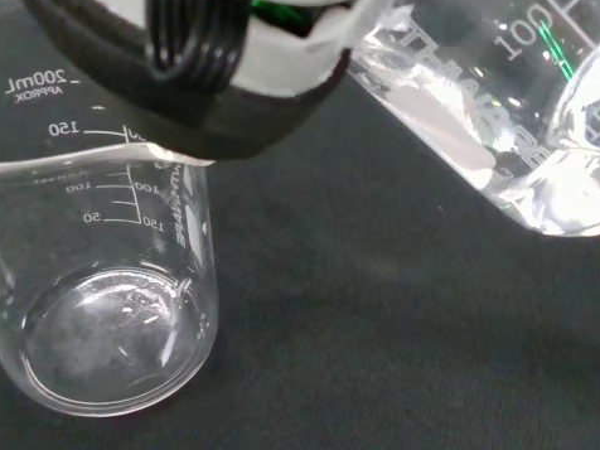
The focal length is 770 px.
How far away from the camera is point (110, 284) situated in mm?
248

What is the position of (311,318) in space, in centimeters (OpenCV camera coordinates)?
(0.4, 3.0, 24.6)

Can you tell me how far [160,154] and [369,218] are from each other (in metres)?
0.131

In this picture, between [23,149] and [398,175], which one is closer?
[23,149]

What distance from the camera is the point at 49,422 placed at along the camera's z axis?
0.219 m

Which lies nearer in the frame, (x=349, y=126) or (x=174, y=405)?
(x=174, y=405)

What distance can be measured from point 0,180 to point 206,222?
0.080m

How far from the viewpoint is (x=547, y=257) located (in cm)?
26.6

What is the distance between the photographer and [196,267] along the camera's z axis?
23.9 cm

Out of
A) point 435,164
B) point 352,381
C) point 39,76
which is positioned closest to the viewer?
point 39,76

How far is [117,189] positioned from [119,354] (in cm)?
5.0

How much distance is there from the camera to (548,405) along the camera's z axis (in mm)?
226

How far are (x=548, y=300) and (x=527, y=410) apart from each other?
4.4cm

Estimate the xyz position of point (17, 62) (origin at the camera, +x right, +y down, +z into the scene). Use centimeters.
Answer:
(-7.2, -4.1, 20.1)

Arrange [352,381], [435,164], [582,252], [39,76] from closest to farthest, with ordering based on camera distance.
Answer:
[39,76], [352,381], [582,252], [435,164]

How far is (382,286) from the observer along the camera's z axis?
25.6 centimetres

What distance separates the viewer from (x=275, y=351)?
0.237 m

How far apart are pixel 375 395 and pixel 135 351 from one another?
0.073 m

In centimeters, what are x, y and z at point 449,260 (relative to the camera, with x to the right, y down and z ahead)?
(5.2, 1.2, 26.4)

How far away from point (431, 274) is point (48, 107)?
0.431 ft

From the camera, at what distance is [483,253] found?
10.50 inches

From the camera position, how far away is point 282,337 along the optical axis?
0.241 meters
